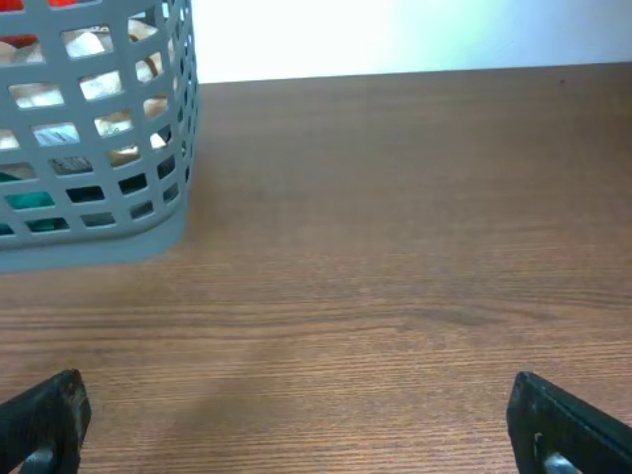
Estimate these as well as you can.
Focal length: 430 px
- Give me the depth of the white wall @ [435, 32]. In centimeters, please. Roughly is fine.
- 56 cm.
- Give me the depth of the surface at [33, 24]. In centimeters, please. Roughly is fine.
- 19 cm.
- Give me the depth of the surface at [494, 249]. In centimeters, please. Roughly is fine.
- 34 cm.
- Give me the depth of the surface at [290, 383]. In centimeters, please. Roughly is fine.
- 25 cm.
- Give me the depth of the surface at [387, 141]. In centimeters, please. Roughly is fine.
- 46 cm.
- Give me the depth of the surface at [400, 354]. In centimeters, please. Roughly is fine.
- 27 cm.
